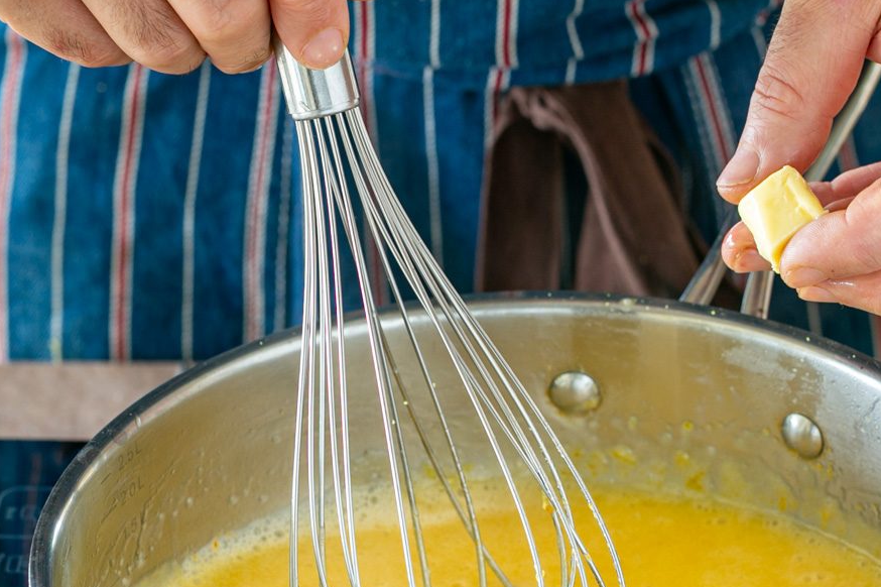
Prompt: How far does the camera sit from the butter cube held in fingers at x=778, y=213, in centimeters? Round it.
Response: 76 centimeters

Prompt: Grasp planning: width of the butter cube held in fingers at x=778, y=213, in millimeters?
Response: 21 millimeters

